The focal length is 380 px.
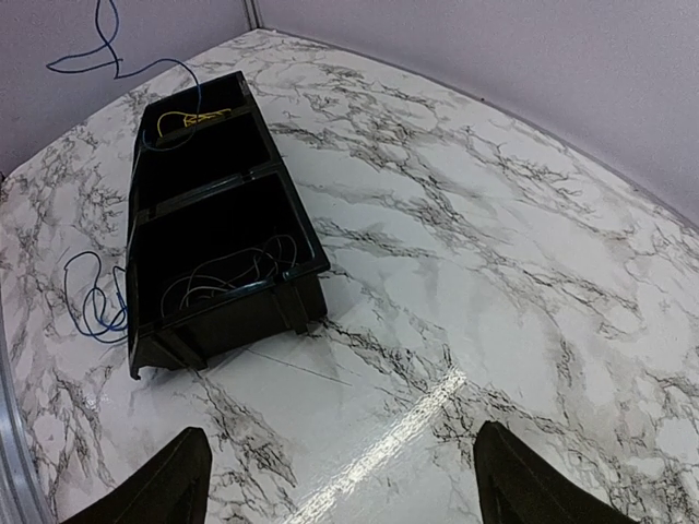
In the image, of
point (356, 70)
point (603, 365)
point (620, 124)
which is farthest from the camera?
point (356, 70)

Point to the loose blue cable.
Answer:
(93, 306)

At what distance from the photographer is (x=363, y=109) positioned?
1.642ft

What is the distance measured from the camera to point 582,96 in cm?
38.5

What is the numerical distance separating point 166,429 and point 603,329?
379mm

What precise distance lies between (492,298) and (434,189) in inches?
5.54

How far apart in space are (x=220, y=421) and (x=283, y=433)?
0.171 ft

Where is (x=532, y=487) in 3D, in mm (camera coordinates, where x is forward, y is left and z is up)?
(61, -40, -47)

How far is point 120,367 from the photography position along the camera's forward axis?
29.8 cm

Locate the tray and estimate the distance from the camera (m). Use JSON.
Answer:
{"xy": [208, 186], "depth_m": 0.309}

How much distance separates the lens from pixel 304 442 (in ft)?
0.822

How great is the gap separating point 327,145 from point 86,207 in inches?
13.72

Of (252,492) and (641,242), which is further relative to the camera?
(641,242)

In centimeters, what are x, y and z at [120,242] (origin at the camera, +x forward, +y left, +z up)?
(39.4, 26.0, 1.9)

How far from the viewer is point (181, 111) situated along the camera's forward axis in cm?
45.4

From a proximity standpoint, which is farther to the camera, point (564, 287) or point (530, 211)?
point (530, 211)

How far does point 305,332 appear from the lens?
0.987 ft

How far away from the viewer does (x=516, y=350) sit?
0.274 meters

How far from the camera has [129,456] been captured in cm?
24.7
